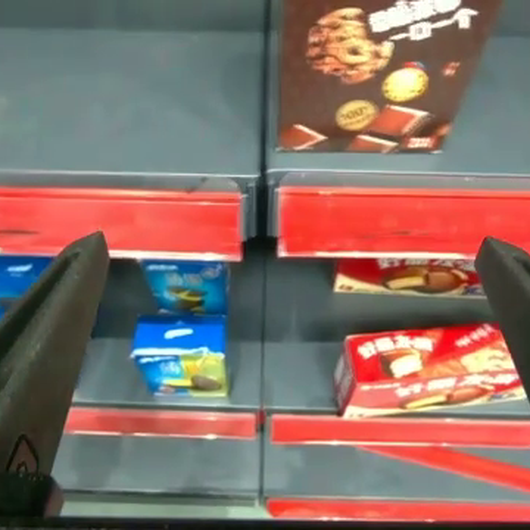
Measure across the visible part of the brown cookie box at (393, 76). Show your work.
Actual span ≈ 8.9 cm
Opposite edges: (280, 76), (470, 76)
Span in the image = 470 − 280 = 190 px
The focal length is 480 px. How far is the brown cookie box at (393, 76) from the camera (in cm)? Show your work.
Distance = focal length × actual span ÷ span in the image = 480 × 8.9 ÷ 190 = 22.5 cm
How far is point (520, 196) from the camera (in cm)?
25.7
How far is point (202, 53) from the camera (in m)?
0.346
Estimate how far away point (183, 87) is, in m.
0.325
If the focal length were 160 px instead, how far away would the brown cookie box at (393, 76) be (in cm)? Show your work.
Distance = focal length × actual span ÷ span in the image = 160 × 8.9 ÷ 190 = 7.5 cm
